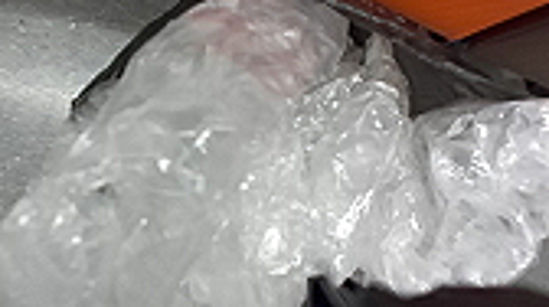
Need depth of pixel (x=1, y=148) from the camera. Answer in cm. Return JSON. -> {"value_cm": 32.3}
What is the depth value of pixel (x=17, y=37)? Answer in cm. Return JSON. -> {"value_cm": 33.3}
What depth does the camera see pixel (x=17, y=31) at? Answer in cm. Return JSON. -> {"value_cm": 33.3}
